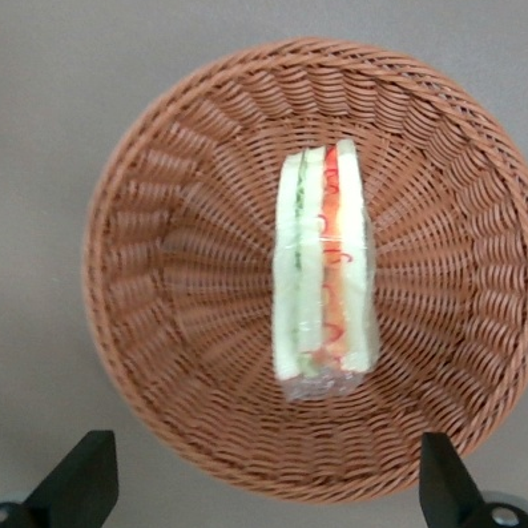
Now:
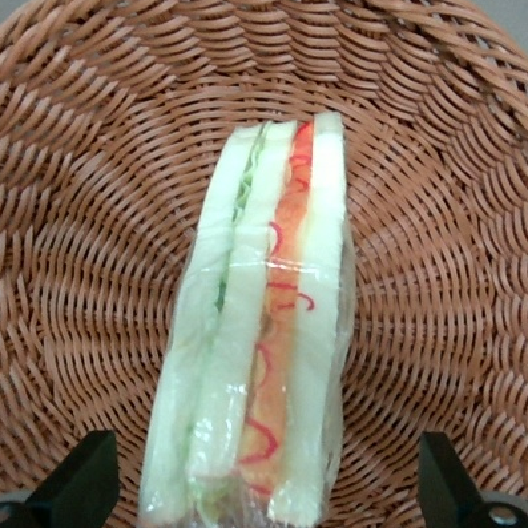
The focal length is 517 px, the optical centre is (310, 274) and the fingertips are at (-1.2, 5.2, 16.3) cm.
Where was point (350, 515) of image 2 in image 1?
[394, 402]
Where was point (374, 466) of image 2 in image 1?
[406, 366]
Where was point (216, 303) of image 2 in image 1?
[296, 265]
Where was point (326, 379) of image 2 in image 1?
[364, 298]
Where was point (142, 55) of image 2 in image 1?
[221, 118]
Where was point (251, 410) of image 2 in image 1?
[325, 317]
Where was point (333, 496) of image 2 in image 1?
[380, 389]
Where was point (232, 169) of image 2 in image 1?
[289, 184]
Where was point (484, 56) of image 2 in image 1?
[437, 94]
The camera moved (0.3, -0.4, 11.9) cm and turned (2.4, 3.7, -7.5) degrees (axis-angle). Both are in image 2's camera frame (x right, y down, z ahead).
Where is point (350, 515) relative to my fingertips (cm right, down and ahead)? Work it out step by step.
In image 1: (394, 402)
Lens distortion: small
Corrected for the turn = (394, 402) rotated by (-2.4, -3.7, 7.5) degrees = (342, 432)
Shift in y = 432 - 515 = -83 px
Pixels from centre = 432 - 274 = 158 px
Depth = (focal length * move down - pixels from centre * move ahead) / shift = (517 * (-0.4) - 158 * 11.9) / (-83) = (-206.8 - 1880.2) / (-83) = -2087 / (-83) = 25.1 cm
Right of the camera = (x - centre x) * depth / focal length = (350 - 310) * 25.1 / 517 = 1.9 cm
Down from the camera = (y - centre y) * depth / focal length = (515 - 274) * 25.1 / 517 = 11.7 cm
From the fingertips = (right, down, depth) - fingertips = (1.9, 11.7, 25.1) - (-1.2, 5.2, 16.3) = (3.1, 6.5, 8.8) cm
Is that point where the fingertips would close? no
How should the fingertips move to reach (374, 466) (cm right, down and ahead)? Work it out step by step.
In image 1: (406, 366)
Lens distortion: small
Corrected for the turn = (406, 366) rotated by (-2.4, -3.7, 7.5) degrees = (358, 397)
Shift in y = 397 - 466 = -69 px
Pixels from centre = 397 - 274 = 123 px
Depth = (focal length * move down - pixels from centre * move ahead) / shift = (517 * (-0.4) - 123 * 11.9) / (-69) = (-206.8 - 1463.7) / (-69) = -1670.5 / (-69) = 24.2 cm
Right of the camera = (x - centre x) * depth / focal length = (374 - 310) * 24.2 / 517 = 3.0 cm
Down from the camera = (y - centre y) * depth / focal length = (466 - 274) * 24.2 / 517 = 9.0 cm
From the fingertips = (right, down, depth) - fingertips = (3.0, 9.0, 24.2) - (-1.2, 5.2, 16.3) = (4.2, 3.8, 7.9) cm
Is that point where the fingertips would close? no
